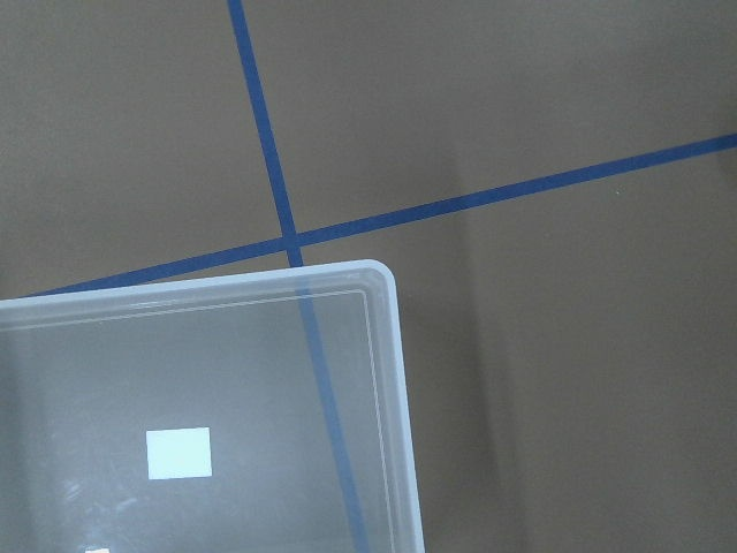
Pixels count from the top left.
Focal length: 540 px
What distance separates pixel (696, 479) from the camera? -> 38.7 centimeters
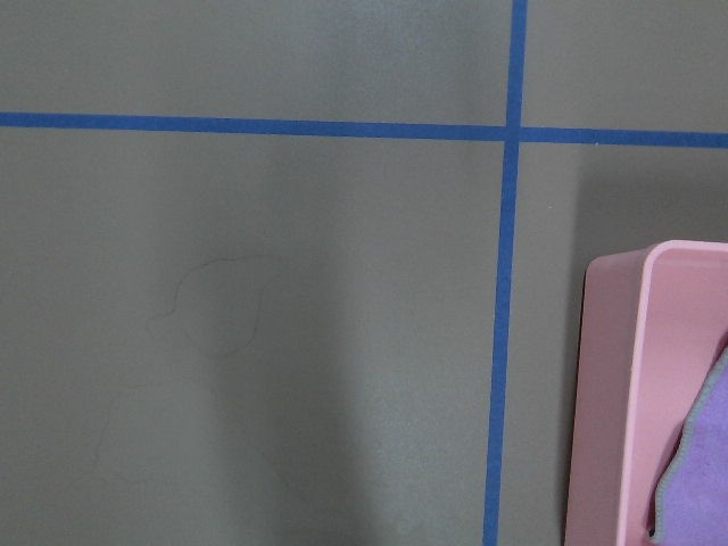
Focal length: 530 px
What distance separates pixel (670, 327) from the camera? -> 35.4 centimeters
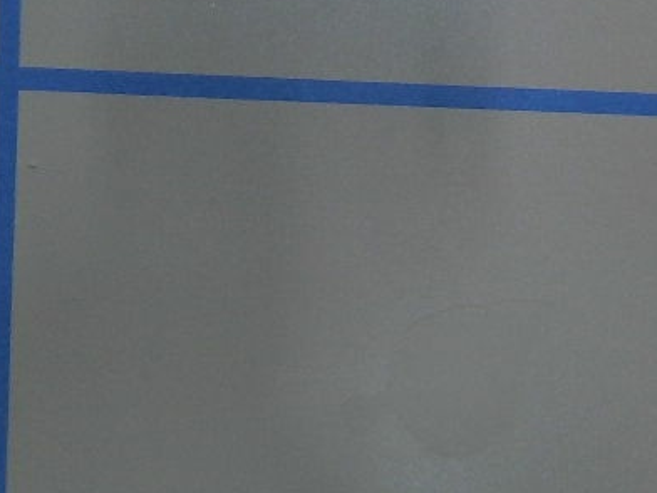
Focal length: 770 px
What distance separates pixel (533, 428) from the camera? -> 34.3 centimeters
